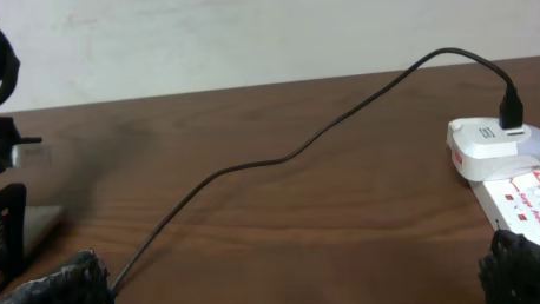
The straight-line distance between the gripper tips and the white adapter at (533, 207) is 26.7 centimetres.
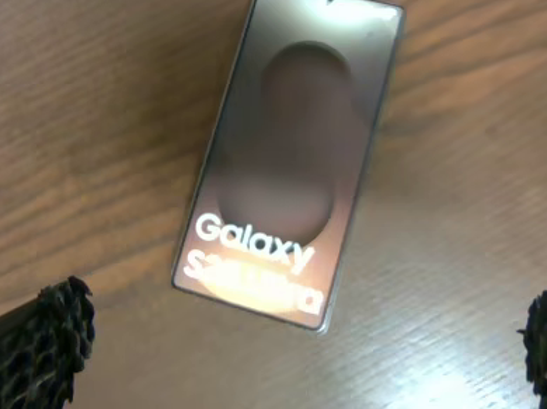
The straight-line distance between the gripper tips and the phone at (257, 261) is 12.3 centimetres.
